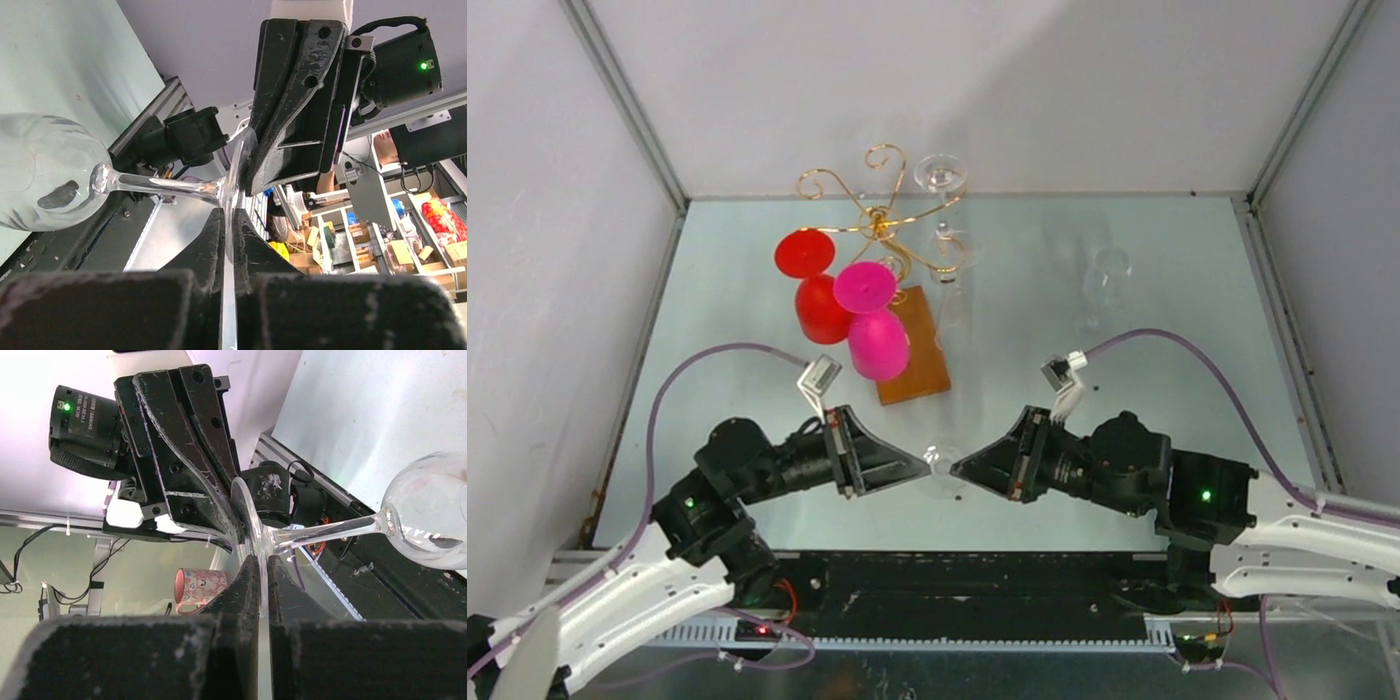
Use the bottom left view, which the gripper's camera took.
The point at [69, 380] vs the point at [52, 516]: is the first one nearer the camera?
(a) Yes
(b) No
a
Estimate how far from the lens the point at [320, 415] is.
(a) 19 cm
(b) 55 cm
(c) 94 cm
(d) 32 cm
b
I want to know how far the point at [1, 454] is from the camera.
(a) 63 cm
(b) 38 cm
a
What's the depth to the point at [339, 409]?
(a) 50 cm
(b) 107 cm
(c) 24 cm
a
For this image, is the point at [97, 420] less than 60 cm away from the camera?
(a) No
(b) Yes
b
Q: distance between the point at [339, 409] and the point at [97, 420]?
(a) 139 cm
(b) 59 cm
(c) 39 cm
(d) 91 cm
c
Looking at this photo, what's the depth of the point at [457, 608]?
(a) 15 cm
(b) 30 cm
b
